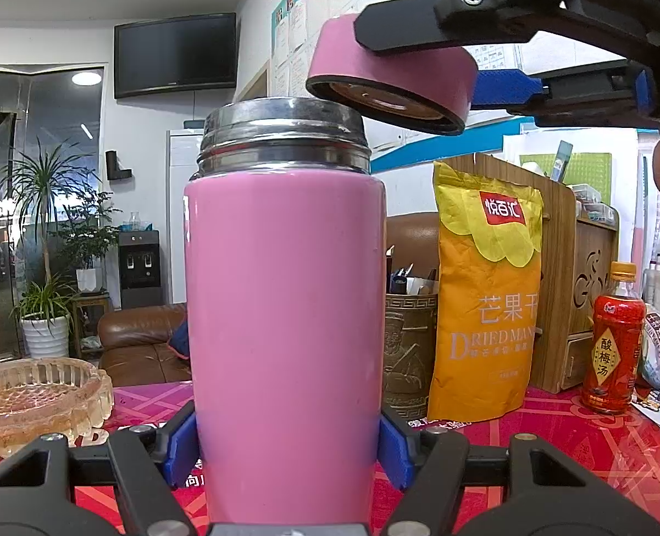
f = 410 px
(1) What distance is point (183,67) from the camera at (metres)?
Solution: 3.357
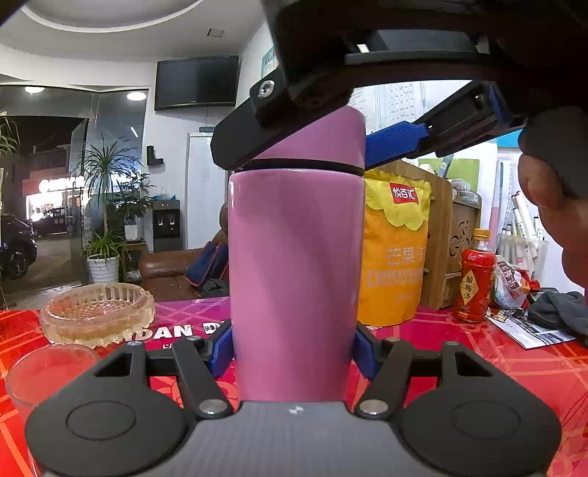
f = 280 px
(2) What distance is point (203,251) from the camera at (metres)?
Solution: 2.057
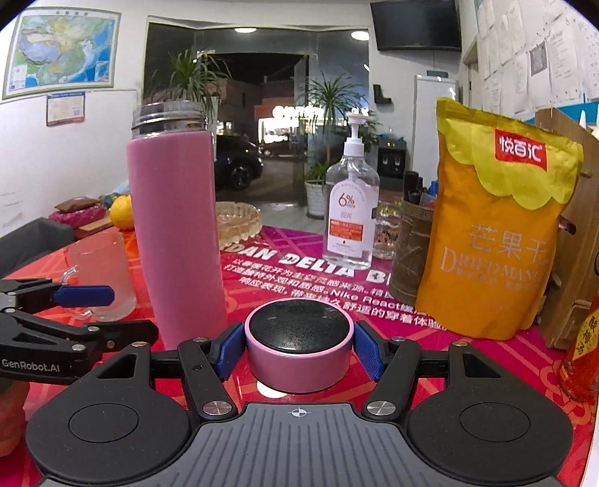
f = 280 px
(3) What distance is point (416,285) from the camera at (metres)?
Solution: 0.328
